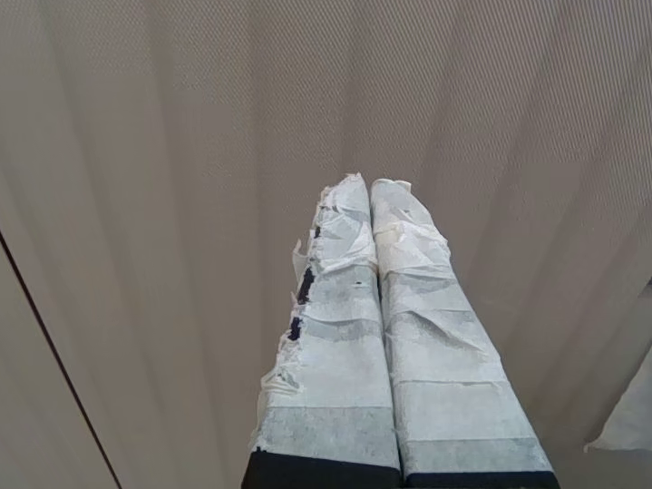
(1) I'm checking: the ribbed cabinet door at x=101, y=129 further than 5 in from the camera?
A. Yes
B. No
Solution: A. Yes
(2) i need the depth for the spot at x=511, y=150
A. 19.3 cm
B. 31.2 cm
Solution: B. 31.2 cm
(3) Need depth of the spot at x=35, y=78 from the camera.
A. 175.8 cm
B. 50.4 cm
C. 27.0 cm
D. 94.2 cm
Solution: C. 27.0 cm
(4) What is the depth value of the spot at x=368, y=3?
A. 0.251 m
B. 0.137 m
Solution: A. 0.251 m
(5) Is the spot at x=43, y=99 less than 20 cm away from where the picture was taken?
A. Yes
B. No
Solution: B. No
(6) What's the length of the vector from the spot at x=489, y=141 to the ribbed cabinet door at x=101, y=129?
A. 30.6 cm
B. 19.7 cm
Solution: B. 19.7 cm
